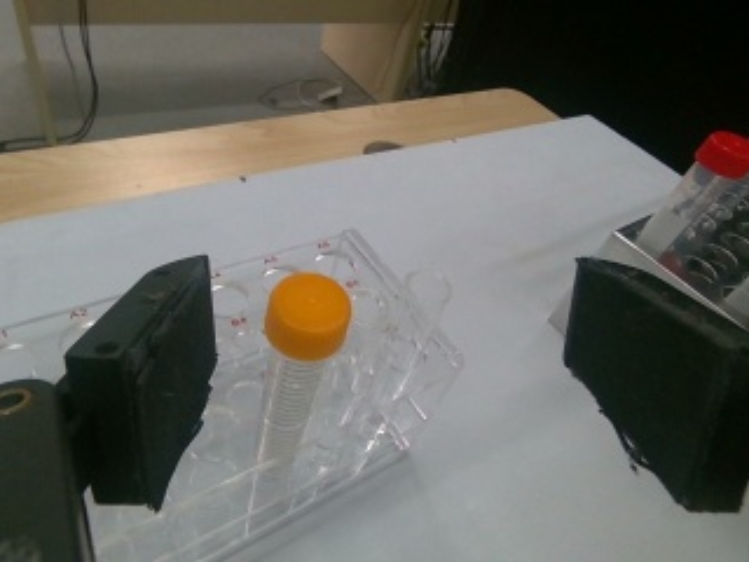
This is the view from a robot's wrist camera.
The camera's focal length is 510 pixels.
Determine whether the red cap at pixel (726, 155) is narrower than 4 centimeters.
yes
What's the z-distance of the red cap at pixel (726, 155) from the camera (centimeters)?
Close to 21.3 centimeters.
